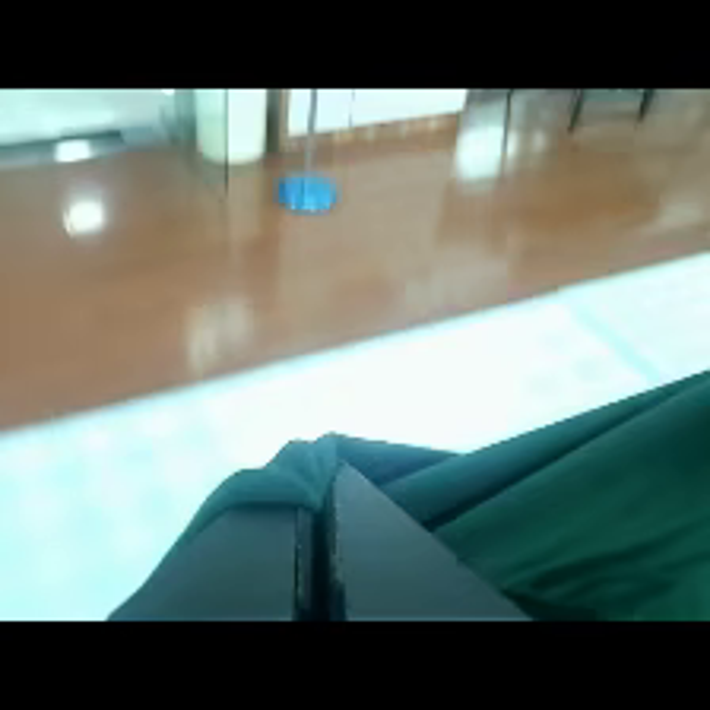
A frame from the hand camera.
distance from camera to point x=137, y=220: 125.0 cm
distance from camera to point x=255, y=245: 122.5 cm
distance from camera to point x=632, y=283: 123.9 cm
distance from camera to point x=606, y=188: 147.4 cm
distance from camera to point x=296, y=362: 102.9 cm
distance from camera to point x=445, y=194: 140.1 cm
